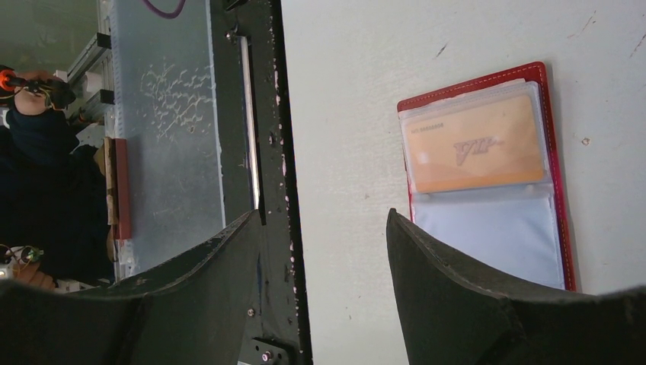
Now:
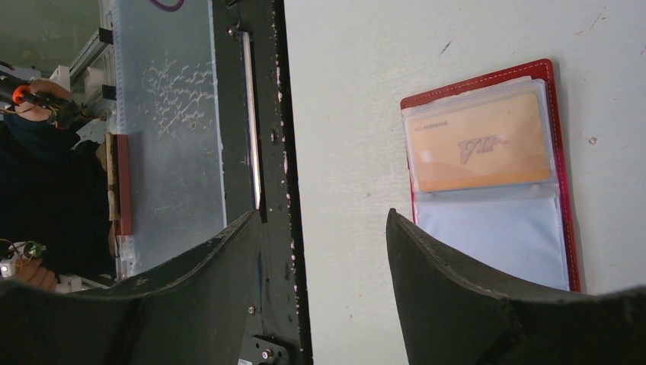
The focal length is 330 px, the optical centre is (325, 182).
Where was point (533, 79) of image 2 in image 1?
[527, 81]
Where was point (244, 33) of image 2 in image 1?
[242, 38]
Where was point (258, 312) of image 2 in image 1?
[258, 315]
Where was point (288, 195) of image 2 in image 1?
[287, 198]
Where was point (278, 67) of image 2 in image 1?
[276, 71]
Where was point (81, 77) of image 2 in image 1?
[79, 81]
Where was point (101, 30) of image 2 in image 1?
[99, 35]
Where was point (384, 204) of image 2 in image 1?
[382, 206]
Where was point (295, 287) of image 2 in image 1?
[294, 289]
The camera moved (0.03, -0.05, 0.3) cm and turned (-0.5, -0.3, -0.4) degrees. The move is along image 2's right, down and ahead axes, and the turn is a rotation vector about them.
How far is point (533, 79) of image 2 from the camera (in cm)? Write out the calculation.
In image 1: (527, 81)
Lens distortion: small
Without the rotation = (527, 81) rotated by (0.5, 0.3, 0.4) degrees = (531, 79)
Parallax in x = 531 - 533 = -2 px, too small to triangulate
Depth ≈ 20.4 cm
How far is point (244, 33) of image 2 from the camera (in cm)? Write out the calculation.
In image 1: (242, 38)
Lens distortion: small
Without the rotation = (242, 38) rotated by (0.5, 0.3, 0.4) degrees = (245, 34)
Parallax in x = 245 - 244 = 1 px, too small to triangulate
Depth ≈ 39.9 cm
